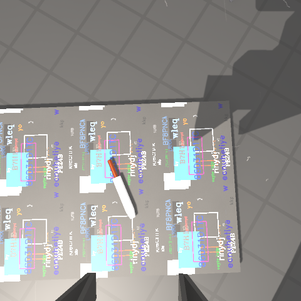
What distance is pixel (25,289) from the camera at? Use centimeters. Approximately 26.1 cm.
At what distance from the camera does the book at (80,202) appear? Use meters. The book at (80,202) sits about 0.255 m away.
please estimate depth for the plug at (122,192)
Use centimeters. The camera is 24.6 cm from the plug at (122,192).
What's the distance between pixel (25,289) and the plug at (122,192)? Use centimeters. Looks like 13.4 cm.
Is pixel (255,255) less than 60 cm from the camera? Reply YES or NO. YES
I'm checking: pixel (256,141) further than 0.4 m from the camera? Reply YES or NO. NO
